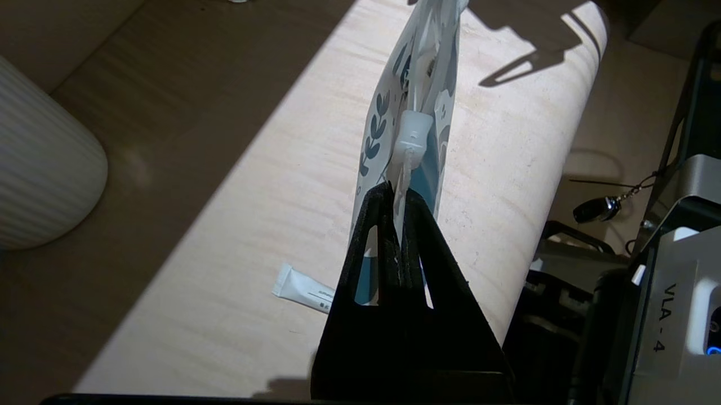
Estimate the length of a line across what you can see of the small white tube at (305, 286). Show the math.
Physical span: about 1.6 cm
Endpoints: (299, 303), (309, 277)
Span in pixels = sqrt((309 - 299)^2 + (303 - 277)^2) = 28 px
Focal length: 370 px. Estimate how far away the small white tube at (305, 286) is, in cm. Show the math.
Distance = focal length * physical span / span in pixels = 370 * 1.6 / 28 = 21.1 cm
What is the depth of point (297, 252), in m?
0.226
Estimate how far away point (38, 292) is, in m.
0.210
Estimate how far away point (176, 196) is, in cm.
23.6
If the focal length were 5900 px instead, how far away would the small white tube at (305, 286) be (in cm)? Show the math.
Distance = focal length * physical span / span in pixels = 5900 * 1.6 / 28 = 337.1 cm
